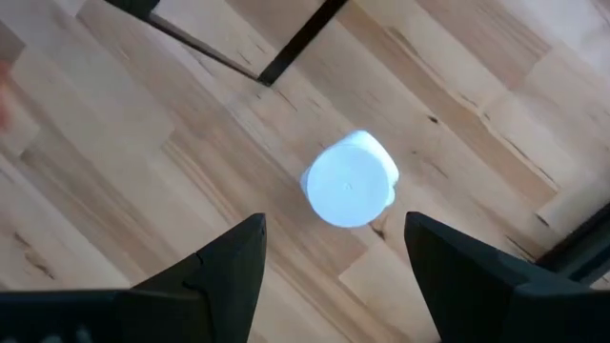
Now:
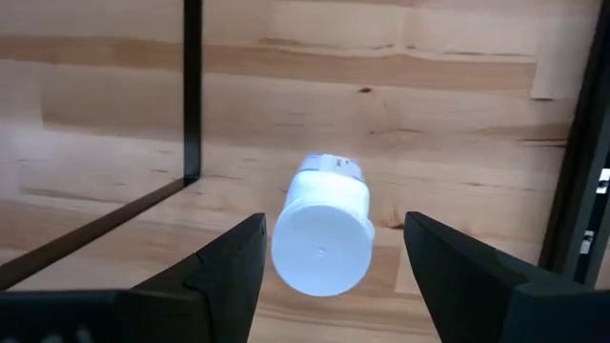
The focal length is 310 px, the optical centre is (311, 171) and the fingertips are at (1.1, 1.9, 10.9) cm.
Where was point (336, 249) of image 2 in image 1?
[358, 192]
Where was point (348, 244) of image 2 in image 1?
[370, 192]
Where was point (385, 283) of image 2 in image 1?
[335, 265]
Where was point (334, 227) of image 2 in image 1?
[368, 176]
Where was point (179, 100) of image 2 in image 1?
[300, 22]
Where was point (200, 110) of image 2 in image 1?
[309, 42]
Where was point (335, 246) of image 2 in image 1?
[359, 189]
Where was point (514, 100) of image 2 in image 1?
[523, 205]
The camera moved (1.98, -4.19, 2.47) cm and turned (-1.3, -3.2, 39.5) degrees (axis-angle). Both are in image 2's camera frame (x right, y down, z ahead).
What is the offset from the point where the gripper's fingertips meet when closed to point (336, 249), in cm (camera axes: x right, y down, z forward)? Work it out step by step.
In image 1: (358, 192)
Lens distortion: small
Corrected for the turn = (358, 192) rotated by (1.3, 3.2, -39.5) degrees = (375, 145)
Parallax in y = 145 − 249 = -104 px
Pixels from centre = 145 − 171 = -26 px
Depth = (focal length × move down − pixels from centre × move ahead) / parallax = (310 × (-4.19) − (-26) × 2.47) / (-104) = (-1298.9 − (-64.22)) / (-104) = -1234.68 / (-104) = 11.9 cm
Right of the camera = (x − centre x) × depth / focal length = (336 − 311) × 11.9 / 310 = 1.0 cm
Down from the camera = (y − centre y) × depth / focal length = (249 − 171) × 11.9 / 310 = 3.0 cm
Offset = (right, down, depth) − fingertips = (1.0, 3.0, 11.9) − (1.1, 1.9, 10.9) = (-0.1, 1.1, 1.0) cm
Is that point where the fingertips would close? maybe
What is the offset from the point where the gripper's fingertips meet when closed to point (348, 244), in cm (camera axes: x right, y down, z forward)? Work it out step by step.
In image 1: (370, 192)
Lens distortion: small
Corrected for the turn = (370, 192) rotated by (1.3, 3.2, -39.5) degrees = (384, 137)
Parallax in y = 137 − 244 = -107 px
Pixels from centre = 137 − 171 = -34 px
Depth = (focal length × move down − pixels from centre × move ahead) / parallax = (310 × (-4.19) − (-34) × 2.47) / (-107) = (-1298.9 − (-83.98)) / (-107) = -1214.92 / (-107) = 11.4 cm
Right of the camera = (x − centre x) × depth / focal length = (348 − 311) × 11.4 / 310 = 1.4 cm
Down from the camera = (y − centre y) × depth / focal length = (244 − 171) × 11.4 / 310 = 2.7 cm
Offset = (right, down, depth) − fingertips = (1.4, 2.7, 11.4) − (1.1, 1.9, 10.9) = (0.3, 0.8, 0.5) cm
Is that point where the fingertips would close? yes
